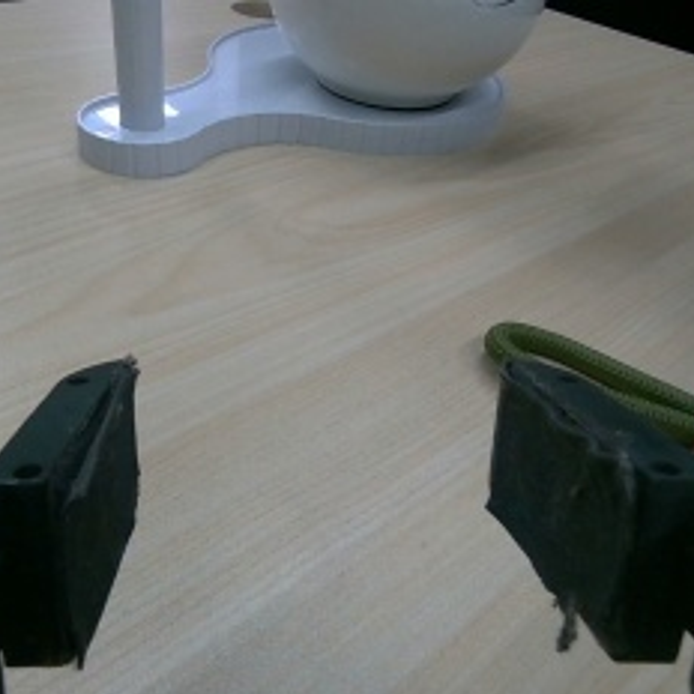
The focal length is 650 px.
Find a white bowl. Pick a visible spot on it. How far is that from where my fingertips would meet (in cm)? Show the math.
Where the fingertips would meet: at (321, 402), depth ~ 11.4 cm
White bowl: at (396, 52), depth ~ 28.2 cm
Ahead = object depth - fingertip depth = 28.2 - 11.4 = 16.8 cm
Right of the fingertips ~ 4.7 cm
Down from the fingertips ~ -14.1 cm
Total distance = sqrt(ahead**2 + right**2 + down**2) = sqrt(16.8**2 + 4.7**2 + (-14.1)**2) = 22.4 cm
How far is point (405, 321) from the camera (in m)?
0.218
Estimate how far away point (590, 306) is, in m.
0.236
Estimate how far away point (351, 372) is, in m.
0.198
